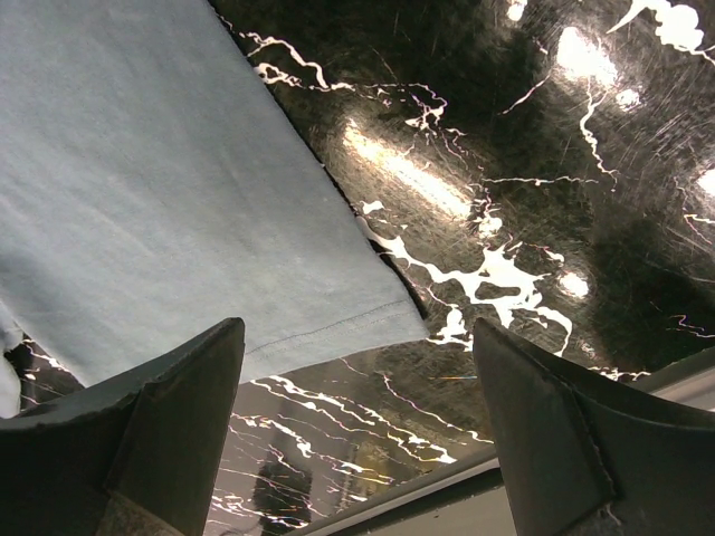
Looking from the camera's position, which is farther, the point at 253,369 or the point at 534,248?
the point at 253,369

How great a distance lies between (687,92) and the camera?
0.119 meters

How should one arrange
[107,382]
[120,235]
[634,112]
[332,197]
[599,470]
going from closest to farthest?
1. [599,470]
2. [107,382]
3. [634,112]
4. [332,197]
5. [120,235]

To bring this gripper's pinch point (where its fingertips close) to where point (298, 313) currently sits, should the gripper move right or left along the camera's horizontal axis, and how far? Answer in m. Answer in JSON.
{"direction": "left", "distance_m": 0.027}

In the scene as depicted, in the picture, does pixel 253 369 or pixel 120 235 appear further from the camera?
pixel 253 369

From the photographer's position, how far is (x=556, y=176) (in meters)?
0.142

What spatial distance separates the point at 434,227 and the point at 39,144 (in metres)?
0.151

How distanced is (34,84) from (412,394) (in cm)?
21.1

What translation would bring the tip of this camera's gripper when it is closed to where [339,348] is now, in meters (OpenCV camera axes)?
(-0.010, 0.018, 0.067)

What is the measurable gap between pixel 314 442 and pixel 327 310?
13.6 centimetres

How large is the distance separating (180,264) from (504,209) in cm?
13.8

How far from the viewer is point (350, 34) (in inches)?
4.81

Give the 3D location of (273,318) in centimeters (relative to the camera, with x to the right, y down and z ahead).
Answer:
(-4.2, 2.2, 20.9)

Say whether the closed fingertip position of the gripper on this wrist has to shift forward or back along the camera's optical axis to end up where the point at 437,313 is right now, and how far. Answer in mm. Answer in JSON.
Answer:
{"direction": "forward", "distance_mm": 43}

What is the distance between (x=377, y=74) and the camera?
0.422ft

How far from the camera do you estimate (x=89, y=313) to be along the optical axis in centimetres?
23.0

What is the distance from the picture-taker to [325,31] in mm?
123

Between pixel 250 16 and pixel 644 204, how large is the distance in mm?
136

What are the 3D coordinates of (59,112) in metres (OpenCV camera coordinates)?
(-0.106, -0.056, 0.152)

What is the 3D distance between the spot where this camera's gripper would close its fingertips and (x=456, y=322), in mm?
62

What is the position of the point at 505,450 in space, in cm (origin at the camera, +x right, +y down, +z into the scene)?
(4.0, 4.9, 12.0)

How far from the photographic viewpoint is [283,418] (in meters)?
0.275

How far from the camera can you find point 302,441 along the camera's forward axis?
294mm

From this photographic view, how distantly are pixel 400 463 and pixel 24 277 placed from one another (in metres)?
0.247

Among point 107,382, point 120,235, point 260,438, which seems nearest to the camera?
point 107,382

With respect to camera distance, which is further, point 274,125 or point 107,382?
point 274,125

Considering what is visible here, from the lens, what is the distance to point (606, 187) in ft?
0.463
